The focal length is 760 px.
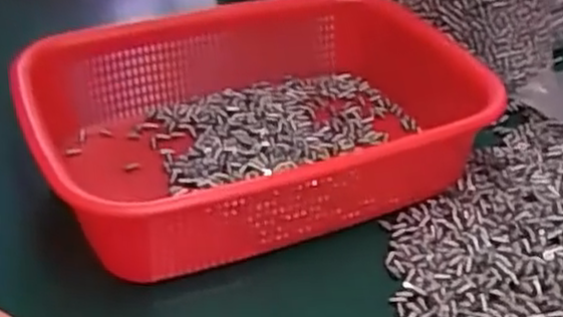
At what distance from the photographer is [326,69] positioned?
2.016 feet

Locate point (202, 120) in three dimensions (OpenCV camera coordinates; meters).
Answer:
(-0.057, -0.027, 0.555)

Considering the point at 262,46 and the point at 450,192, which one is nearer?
the point at 450,192

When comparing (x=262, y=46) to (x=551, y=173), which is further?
(x=262, y=46)

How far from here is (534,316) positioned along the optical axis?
41.2 centimetres

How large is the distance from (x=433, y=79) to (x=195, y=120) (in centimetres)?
17.4

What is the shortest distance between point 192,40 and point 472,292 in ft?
0.87

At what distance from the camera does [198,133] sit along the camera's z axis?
0.55 meters

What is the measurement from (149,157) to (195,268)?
0.378ft

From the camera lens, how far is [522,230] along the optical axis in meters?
0.45

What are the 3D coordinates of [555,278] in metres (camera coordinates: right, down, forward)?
(0.153, 0.067, 0.421)

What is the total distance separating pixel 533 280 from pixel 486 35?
20.8 centimetres

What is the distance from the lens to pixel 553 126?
562 millimetres

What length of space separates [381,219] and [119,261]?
0.534 ft

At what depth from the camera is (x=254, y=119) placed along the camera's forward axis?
1.823 ft

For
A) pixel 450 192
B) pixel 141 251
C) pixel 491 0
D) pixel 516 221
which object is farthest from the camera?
pixel 491 0

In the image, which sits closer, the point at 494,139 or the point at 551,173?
the point at 551,173

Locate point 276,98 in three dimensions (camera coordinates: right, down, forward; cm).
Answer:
(-0.4, -4.5, 58.0)

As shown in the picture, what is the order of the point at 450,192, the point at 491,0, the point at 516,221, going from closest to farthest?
1. the point at 516,221
2. the point at 450,192
3. the point at 491,0

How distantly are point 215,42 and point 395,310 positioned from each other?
0.25 m

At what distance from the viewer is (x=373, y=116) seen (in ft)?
1.86

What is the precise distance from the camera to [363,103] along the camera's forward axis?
0.58 m

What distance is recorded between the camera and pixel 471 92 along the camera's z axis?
51.0cm
